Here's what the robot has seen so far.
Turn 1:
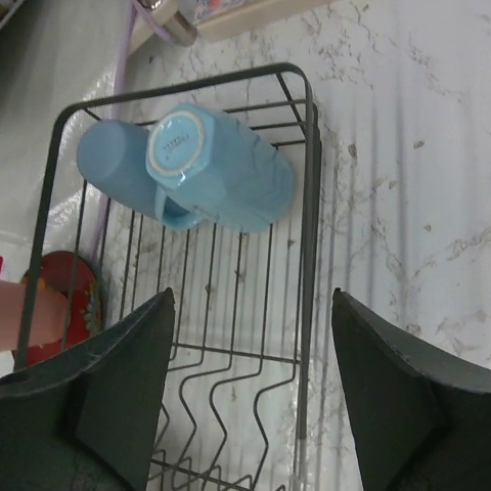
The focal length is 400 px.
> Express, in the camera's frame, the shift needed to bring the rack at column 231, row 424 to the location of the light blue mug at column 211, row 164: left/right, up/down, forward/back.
0.7cm to the left; 21.8cm up; 10.3cm back
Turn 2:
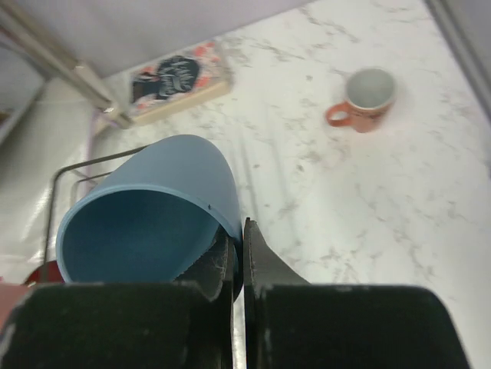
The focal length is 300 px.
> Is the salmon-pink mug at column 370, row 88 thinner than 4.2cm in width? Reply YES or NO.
NO
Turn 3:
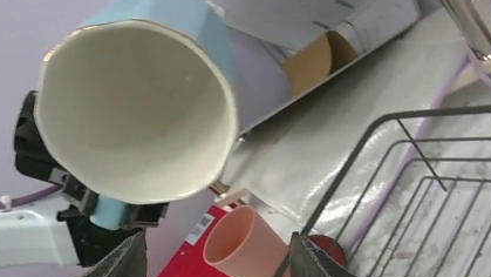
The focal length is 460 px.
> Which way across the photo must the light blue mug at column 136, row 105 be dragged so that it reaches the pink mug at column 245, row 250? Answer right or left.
right
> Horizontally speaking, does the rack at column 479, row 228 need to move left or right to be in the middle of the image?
left
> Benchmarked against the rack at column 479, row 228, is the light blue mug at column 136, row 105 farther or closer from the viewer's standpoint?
closer
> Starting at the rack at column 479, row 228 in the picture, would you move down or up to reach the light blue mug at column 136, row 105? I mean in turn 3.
up
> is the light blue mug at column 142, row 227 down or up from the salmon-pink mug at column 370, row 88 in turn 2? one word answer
down
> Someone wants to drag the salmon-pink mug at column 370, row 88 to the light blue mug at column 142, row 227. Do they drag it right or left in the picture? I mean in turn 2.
left
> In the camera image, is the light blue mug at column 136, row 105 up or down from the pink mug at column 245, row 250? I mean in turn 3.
up
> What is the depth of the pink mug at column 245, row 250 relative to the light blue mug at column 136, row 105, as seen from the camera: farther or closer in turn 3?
farther
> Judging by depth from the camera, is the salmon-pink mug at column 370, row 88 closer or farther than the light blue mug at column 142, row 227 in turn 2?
farther
